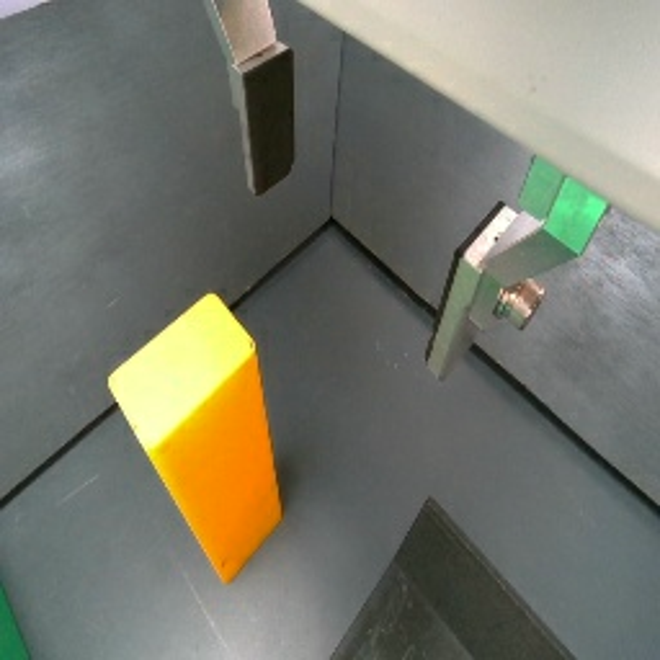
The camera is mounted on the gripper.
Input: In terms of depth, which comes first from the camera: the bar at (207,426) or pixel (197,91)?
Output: The bar at (207,426).
